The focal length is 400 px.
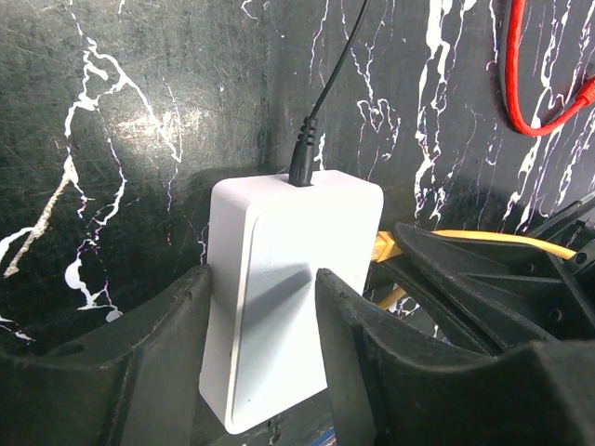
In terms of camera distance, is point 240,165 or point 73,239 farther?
point 240,165

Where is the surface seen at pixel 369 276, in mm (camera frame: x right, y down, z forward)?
(40, 30, 227)

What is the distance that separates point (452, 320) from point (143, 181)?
0.488 feet

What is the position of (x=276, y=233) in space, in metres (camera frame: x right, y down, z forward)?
(-0.007, 0.004, 0.132)

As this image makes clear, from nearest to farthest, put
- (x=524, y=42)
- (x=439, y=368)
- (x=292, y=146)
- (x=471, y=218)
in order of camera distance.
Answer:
(x=439, y=368) → (x=292, y=146) → (x=524, y=42) → (x=471, y=218)

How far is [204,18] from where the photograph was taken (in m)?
0.11

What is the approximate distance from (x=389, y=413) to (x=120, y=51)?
0.10 metres

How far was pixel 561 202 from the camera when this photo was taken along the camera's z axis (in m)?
0.41

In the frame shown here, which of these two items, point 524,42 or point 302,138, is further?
point 524,42

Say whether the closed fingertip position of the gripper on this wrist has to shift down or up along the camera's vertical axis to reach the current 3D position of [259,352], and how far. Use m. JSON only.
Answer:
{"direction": "down", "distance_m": 0.029}

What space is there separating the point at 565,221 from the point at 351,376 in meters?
0.44

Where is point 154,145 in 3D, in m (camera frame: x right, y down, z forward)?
(-0.043, -0.023, 0.118)

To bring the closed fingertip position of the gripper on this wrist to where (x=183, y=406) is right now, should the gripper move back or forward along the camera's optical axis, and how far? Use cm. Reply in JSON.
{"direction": "back", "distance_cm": 4.9}

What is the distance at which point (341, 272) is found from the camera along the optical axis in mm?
165

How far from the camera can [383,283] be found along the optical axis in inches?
9.47

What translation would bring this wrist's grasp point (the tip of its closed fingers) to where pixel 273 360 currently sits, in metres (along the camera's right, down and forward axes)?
(0.004, 0.035, 0.008)

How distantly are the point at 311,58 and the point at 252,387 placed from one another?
12.6 centimetres

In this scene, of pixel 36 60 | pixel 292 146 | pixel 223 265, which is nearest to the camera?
pixel 36 60

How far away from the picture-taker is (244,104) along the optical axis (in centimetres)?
13.4

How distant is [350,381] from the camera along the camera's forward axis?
8.7 centimetres

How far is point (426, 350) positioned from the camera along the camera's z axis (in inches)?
2.93

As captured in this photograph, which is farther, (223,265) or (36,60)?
(223,265)

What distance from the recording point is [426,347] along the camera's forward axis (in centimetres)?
7.7

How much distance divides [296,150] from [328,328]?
0.205ft

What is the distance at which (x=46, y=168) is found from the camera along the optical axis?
101 mm

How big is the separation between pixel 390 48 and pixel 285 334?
0.409ft

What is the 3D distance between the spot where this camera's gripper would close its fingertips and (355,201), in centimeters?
4.5
